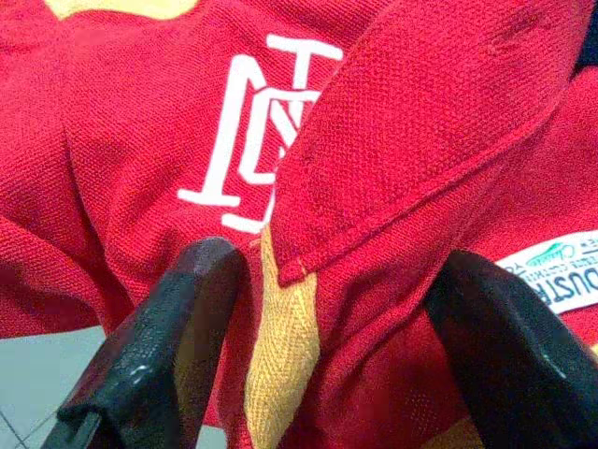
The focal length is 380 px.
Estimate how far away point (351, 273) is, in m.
0.075
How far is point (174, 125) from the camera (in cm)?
12.6
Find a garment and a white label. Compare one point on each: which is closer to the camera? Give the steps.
Garment: pixel (449, 123), depth ≈ 7.2 cm
White label: pixel (559, 267), depth ≈ 9.3 cm
Compare the depths: 7.2 < 9.3
Closer: garment
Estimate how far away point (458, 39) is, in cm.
7.2
